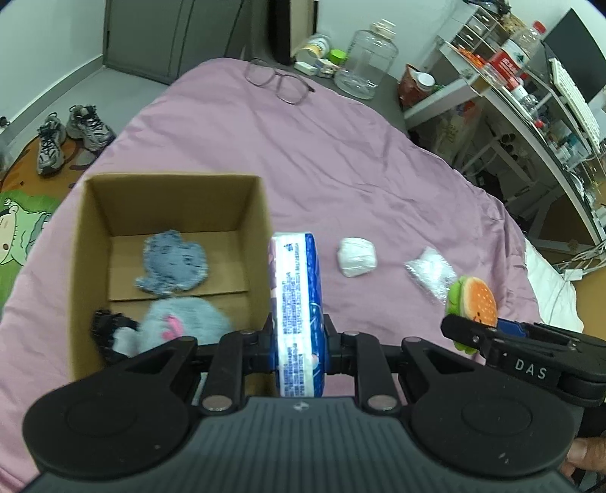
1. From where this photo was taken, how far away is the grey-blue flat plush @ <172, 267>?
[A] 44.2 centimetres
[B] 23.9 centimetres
B
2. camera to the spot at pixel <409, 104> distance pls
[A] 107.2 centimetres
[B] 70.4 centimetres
B
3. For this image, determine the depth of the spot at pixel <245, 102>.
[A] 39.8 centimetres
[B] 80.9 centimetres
A
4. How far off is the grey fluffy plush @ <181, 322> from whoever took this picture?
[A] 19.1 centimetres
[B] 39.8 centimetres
A
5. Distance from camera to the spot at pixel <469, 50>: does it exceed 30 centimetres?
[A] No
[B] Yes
B
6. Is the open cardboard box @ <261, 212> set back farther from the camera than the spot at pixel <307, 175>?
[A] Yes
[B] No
B
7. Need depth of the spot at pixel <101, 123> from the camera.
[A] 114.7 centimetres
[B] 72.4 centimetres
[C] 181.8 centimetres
B
